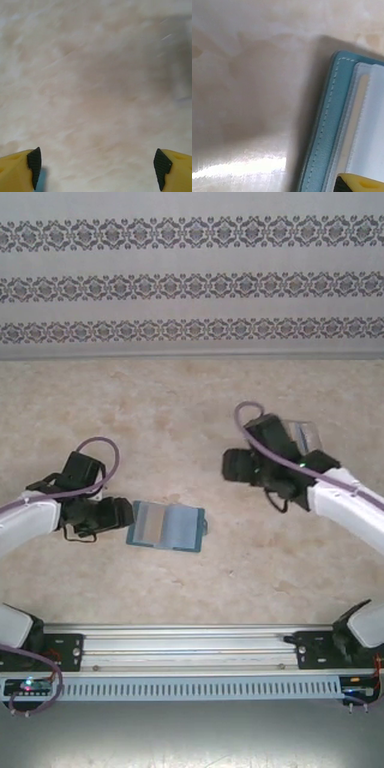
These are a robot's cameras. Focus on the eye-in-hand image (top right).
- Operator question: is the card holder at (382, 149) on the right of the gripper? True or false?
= true
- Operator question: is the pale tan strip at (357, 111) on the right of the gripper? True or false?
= true
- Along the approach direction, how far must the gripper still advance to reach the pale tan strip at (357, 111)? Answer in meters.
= 0.04
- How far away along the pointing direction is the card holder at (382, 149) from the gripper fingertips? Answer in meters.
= 0.04
